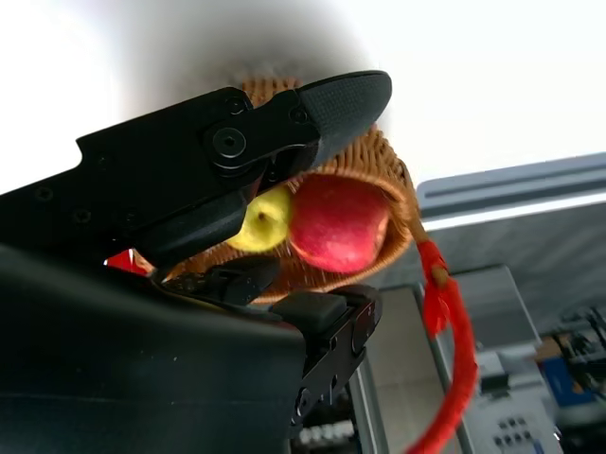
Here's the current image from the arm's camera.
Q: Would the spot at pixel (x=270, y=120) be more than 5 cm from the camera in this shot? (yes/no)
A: Yes.
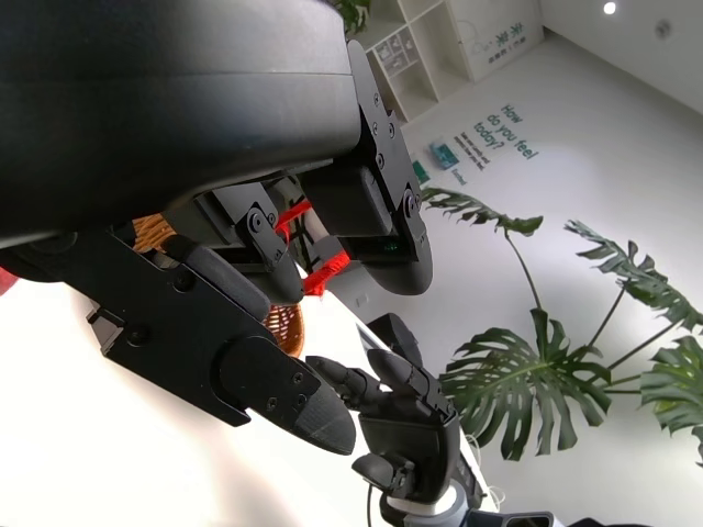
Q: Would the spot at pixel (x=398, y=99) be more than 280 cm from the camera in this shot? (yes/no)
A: Yes.
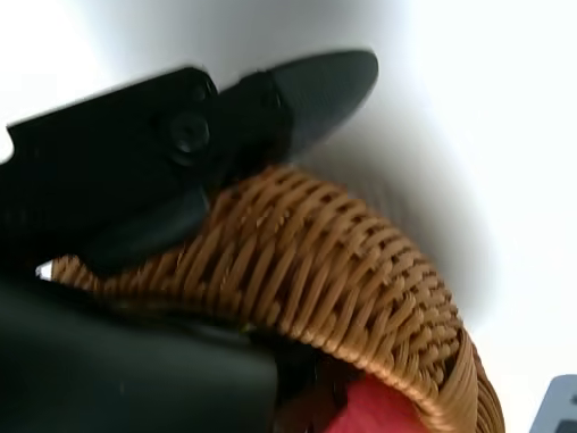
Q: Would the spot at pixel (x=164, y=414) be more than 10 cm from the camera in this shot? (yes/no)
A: No.
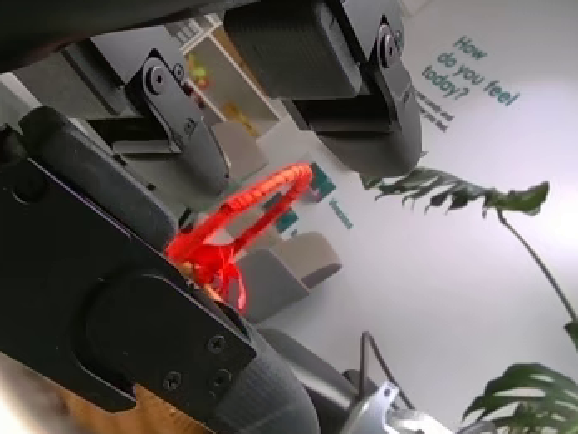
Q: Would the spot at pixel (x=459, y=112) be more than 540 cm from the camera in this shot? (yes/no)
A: No.
